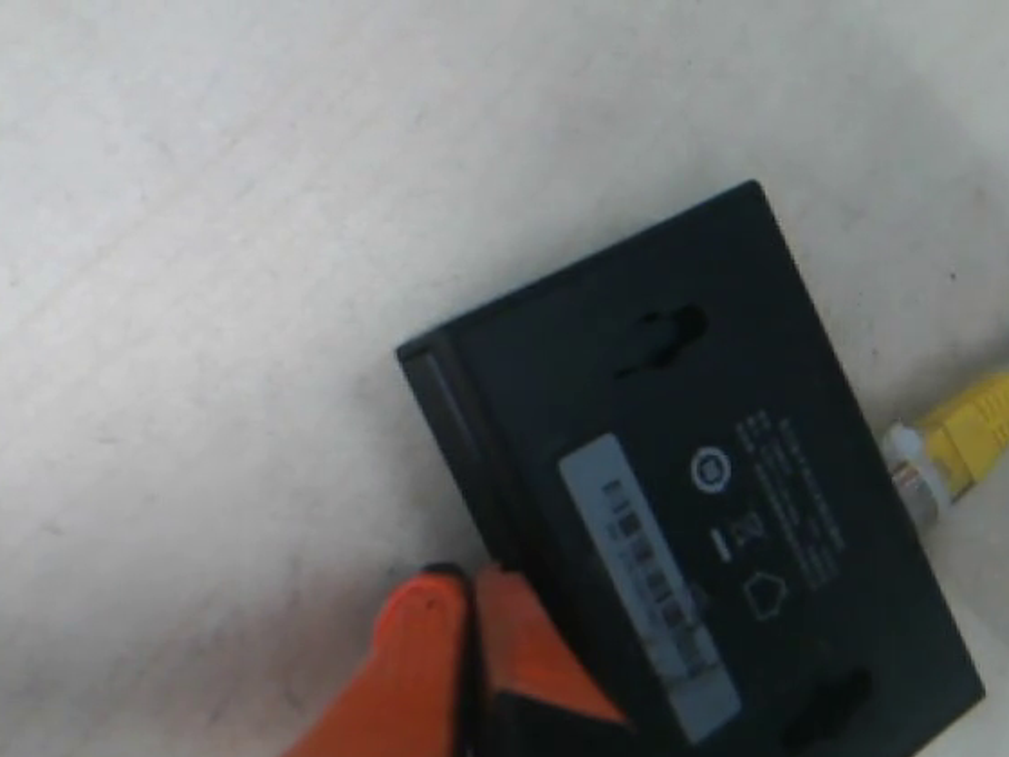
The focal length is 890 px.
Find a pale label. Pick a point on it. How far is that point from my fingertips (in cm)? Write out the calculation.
Where the fingertips would meet: pixel (476, 630), depth ≈ 12.0 cm
Pale label: pixel (648, 568), depth ≈ 10.8 cm
Ahead = object depth - fingertip depth = 10.8 - 12.0 = -1.2 cm
Right of the fingertips ≈ 2.1 cm
Down from the fingertips ≈ -1.1 cm
Distance = √(ahead² + right² + down²) = √((-1.2)² + 2.1² + (-1.1)²) = 2.7 cm
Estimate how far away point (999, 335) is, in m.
0.163
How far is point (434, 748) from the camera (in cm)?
7.5
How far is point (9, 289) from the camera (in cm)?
10.9
